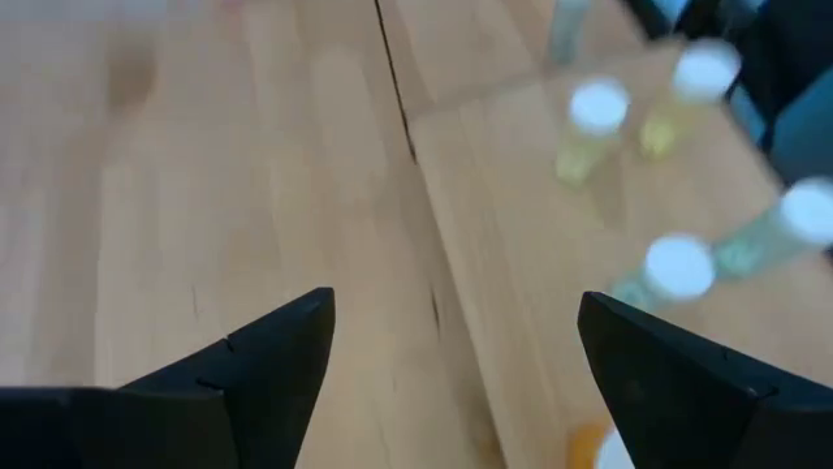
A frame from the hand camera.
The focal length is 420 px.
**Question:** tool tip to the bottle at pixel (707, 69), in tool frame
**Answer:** right by 12.9 centimetres / up by 6.3 centimetres / forward by 12.2 centimetres

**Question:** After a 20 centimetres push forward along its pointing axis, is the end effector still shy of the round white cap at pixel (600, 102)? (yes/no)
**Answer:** no

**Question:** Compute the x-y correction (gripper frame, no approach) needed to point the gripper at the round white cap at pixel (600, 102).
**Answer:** right by 7.7 centimetres / up by 4.8 centimetres

